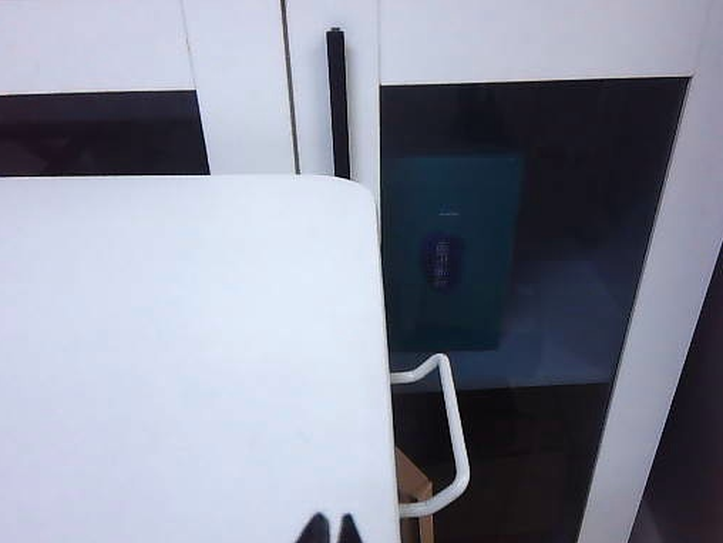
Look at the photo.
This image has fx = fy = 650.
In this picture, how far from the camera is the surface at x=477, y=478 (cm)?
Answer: About 79.5 centimetres.
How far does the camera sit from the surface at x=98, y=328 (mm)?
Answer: About 327 millimetres.
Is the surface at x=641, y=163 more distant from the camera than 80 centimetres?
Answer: Nope.
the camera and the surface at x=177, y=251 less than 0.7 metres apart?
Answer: Yep.
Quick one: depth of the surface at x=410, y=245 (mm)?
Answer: About 606 millimetres.
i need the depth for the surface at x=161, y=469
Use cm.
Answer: About 25.1 centimetres.
